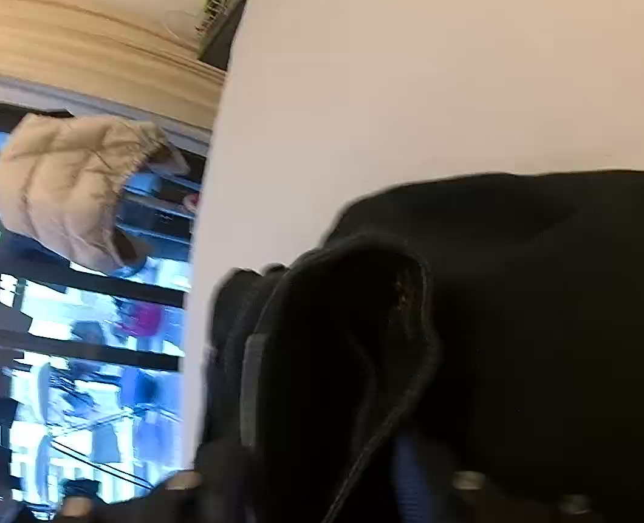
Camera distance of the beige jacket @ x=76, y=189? 91.5 centimeters.
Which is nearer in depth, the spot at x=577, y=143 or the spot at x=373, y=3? The spot at x=577, y=143.
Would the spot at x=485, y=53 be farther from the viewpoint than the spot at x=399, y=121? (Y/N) N.
